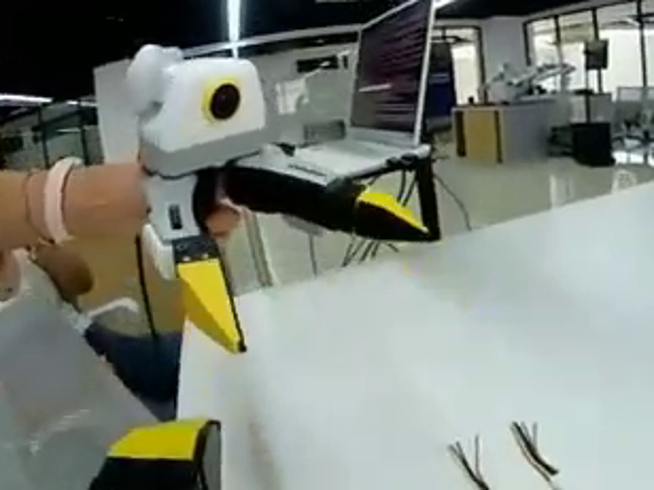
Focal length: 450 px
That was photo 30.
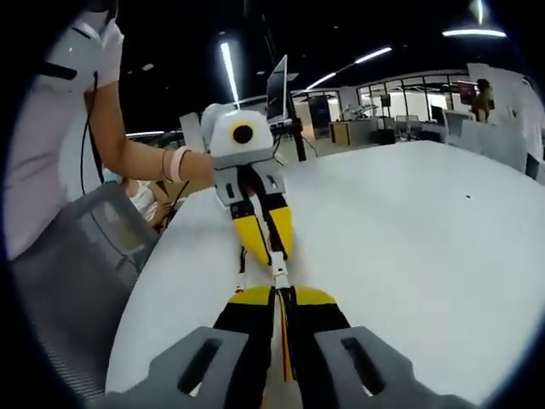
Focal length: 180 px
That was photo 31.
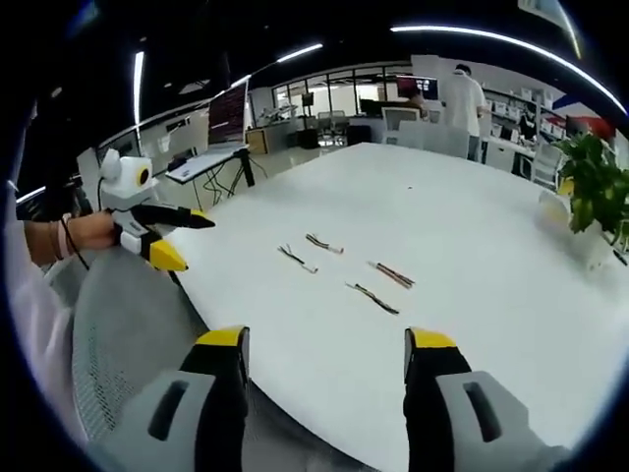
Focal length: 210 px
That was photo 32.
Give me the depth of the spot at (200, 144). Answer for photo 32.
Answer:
15.4 ft.
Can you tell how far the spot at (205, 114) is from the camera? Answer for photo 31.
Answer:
0.6 ft.
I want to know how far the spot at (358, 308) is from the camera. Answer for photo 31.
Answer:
0.4 ft.
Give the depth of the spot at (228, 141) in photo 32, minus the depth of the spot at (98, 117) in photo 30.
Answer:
-14.5 ft.
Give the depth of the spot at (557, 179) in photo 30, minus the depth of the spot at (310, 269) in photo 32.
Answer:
11.8 ft.
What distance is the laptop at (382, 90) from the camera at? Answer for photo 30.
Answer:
2.5 ft.
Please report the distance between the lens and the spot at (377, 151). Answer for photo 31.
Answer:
2.0 ft.
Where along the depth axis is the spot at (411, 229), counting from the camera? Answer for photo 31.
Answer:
0.6 ft.
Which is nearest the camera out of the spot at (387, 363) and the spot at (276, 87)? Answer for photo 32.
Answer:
The spot at (387, 363).
